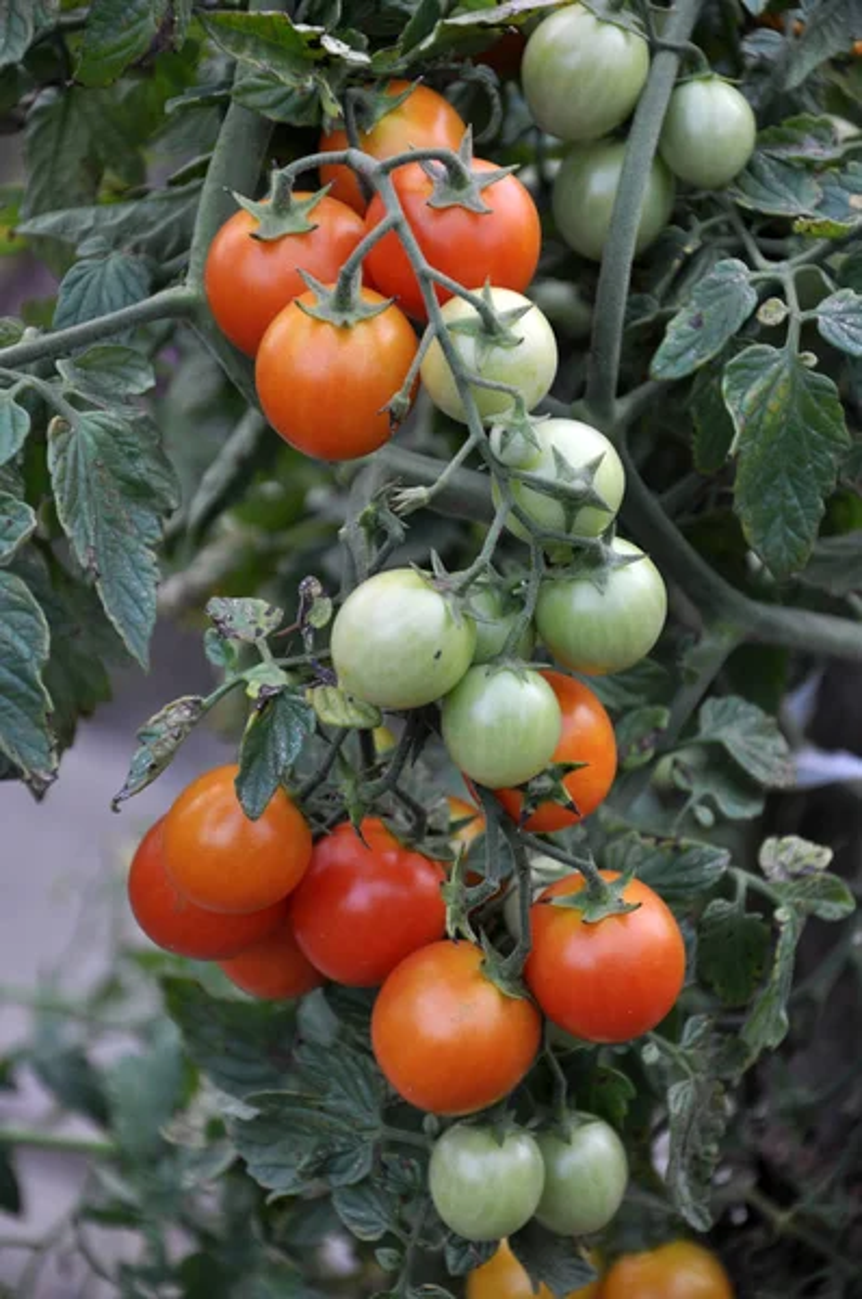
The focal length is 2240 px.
Q: How long would the tomato leaf at pixel column 782, row 451 be if I held it up to a ruler?
A: 0.05m
Q: Give me the longest visible dimension of the serrated green leaf at pixel column 113, row 512.
A: 0.05m
Q: How much is the distance from the serrated green leaf at pixel column 113, row 512 to the tomato leaf at pixel column 782, row 451?
A: 0.13m
Q: The tomato leaf at pixel column 782, row 451: how wide?
A: 0.02m
Q: Do you know how wide the ripe red tomato at pixel column 455, row 239 is?
A: 0.03m
Q: Tell me the width of the serrated green leaf at pixel column 113, row 512 in the real world.
A: 0.02m
